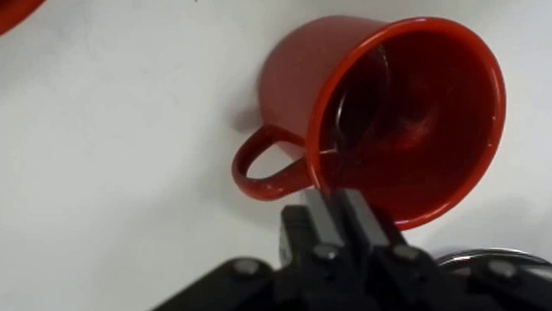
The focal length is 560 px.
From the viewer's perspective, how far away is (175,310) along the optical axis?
0.347ft

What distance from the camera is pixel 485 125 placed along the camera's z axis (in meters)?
0.248

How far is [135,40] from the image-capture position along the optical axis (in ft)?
0.876

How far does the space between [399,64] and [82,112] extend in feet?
0.507

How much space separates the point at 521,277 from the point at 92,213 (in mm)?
221

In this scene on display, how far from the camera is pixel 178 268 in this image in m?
0.314

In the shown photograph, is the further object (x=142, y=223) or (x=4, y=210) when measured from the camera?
(x=142, y=223)

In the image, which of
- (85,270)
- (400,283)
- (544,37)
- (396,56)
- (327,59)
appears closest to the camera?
(400,283)

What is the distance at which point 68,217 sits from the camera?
0.929 feet

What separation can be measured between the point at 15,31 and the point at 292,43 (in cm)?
13.1

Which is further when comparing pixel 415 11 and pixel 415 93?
pixel 415 11

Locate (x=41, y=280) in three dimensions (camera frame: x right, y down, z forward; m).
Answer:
(-0.126, 0.067, 0.289)

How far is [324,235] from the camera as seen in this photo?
14.2 cm

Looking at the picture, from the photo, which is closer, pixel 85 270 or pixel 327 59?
pixel 327 59

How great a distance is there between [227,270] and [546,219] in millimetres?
332

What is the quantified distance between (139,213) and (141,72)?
0.076 metres

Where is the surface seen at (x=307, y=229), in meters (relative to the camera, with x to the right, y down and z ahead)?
(0.008, 0.020, 0.154)

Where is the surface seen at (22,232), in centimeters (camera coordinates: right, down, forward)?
(-13.1, 4.0, 27.8)

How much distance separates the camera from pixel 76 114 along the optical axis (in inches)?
10.56

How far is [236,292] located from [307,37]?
18.5cm

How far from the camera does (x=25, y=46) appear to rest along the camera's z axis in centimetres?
25.1

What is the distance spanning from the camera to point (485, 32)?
32.9cm

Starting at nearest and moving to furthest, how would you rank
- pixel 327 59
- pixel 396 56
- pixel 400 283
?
pixel 400 283 < pixel 327 59 < pixel 396 56
